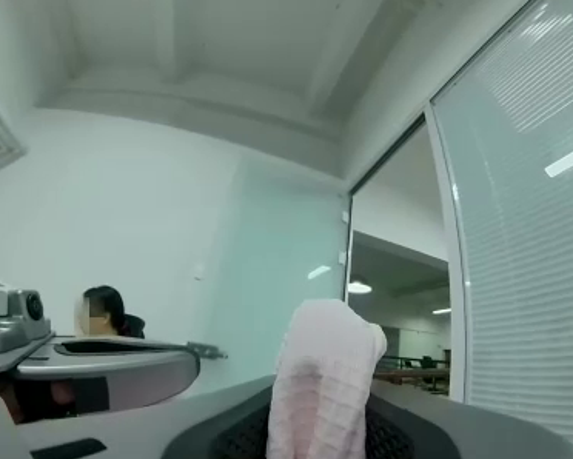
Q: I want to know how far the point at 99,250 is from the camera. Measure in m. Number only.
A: 1.328
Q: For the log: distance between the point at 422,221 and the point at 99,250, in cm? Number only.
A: 292.0
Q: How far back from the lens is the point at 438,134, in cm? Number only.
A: 94.3
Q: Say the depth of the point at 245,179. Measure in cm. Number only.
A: 173.3
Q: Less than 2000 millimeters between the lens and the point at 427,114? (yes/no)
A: Yes.
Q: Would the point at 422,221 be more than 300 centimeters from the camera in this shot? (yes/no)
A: No.
